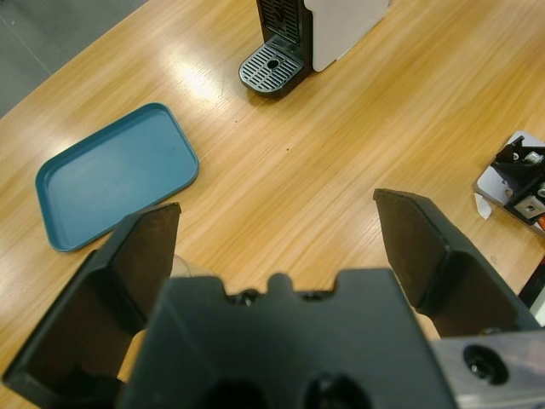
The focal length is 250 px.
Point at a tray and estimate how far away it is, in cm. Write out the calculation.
Location: (111, 174)
Edge pixels: (43, 216), (183, 134)
Size in the image = √((183 - 43)² + (216 - 134)²) = 162 px
True size ≈ 24.4 cm
Distance = focal length · true size / size in the image = 250 · 24.4 / 162 = 37.7 cm
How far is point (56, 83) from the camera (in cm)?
46.9
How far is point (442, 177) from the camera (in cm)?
32.8
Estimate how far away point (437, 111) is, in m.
0.358
